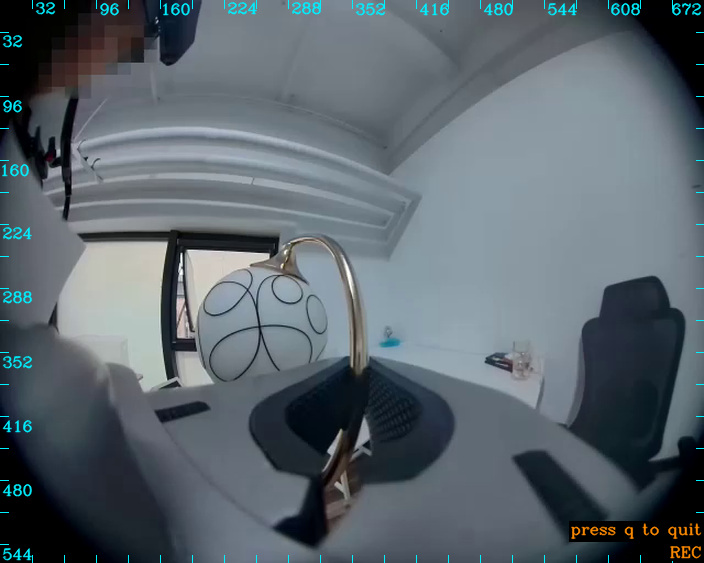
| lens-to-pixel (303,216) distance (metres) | 1.3 |
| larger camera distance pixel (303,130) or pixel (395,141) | pixel (395,141) |
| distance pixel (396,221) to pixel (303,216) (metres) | 0.9 |
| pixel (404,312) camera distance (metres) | 1.4 |
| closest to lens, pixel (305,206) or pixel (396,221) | pixel (305,206) |
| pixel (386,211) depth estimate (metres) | 1.6 |
